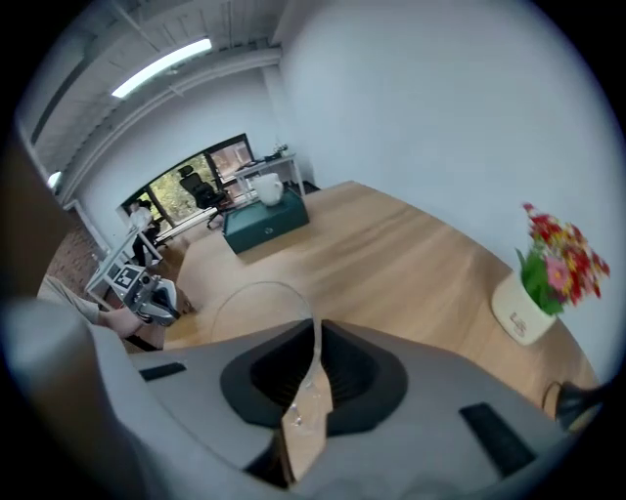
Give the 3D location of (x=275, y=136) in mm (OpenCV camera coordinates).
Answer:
(-800, -2348, 2605)

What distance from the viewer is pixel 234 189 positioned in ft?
9.914

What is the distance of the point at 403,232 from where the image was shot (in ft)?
1.152

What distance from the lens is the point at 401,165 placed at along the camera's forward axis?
0.833m

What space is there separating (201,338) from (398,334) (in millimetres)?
369

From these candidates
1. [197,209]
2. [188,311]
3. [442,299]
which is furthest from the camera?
[197,209]

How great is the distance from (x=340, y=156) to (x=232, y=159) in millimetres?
2584

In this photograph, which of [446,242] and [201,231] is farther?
[201,231]

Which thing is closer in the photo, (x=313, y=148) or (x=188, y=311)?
(x=188, y=311)

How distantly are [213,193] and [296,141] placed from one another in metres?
1.783

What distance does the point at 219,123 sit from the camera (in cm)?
204.5

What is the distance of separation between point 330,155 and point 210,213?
109.64 inches

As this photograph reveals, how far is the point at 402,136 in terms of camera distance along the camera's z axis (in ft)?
2.310

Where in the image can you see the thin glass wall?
(314, 353)

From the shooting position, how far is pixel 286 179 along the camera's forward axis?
10.432 feet

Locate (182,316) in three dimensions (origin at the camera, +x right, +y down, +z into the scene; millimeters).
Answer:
(-326, 172, 275)

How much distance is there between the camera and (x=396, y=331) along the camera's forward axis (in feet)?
0.650

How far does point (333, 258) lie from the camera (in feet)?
1.095
